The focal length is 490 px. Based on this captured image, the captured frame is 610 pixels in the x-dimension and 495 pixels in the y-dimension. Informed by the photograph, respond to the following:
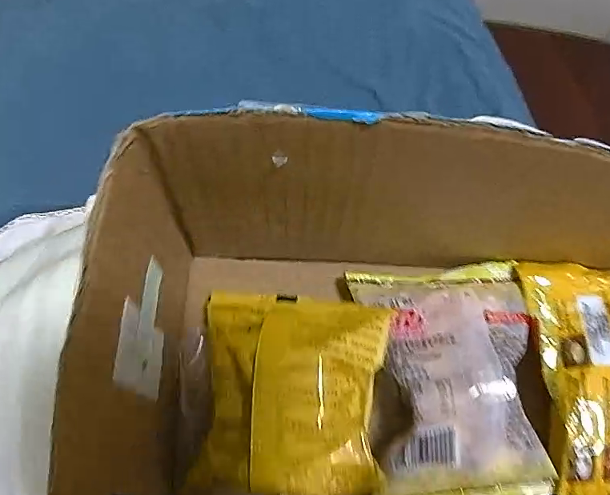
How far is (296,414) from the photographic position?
0.181 meters

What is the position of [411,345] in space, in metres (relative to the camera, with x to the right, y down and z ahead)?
(0.043, 0.039, 0.194)

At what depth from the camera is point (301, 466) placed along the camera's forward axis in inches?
6.91

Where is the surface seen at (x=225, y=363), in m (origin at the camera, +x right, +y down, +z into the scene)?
(-0.034, 0.048, 0.200)

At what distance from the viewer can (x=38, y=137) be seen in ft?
2.314

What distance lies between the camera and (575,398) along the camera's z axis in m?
0.187

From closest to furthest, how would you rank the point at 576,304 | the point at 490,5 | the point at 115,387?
the point at 115,387
the point at 576,304
the point at 490,5

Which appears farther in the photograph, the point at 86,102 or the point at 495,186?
the point at 86,102

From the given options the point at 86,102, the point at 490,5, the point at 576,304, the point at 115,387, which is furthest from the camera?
the point at 490,5

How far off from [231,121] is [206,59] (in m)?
0.703

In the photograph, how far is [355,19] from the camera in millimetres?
849

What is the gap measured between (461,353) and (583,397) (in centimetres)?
6.3

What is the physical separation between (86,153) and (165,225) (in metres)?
0.582

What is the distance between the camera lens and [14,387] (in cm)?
20.4

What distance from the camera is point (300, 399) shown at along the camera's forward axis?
0.601 ft

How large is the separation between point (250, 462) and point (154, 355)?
0.188 ft

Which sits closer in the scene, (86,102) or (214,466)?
(214,466)

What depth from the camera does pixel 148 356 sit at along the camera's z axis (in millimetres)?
180

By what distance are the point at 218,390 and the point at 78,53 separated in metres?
0.825

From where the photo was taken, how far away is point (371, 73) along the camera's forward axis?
30.52 inches

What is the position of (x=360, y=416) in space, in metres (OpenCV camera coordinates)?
(0.022, 0.066, 0.185)

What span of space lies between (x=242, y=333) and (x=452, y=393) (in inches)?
3.52
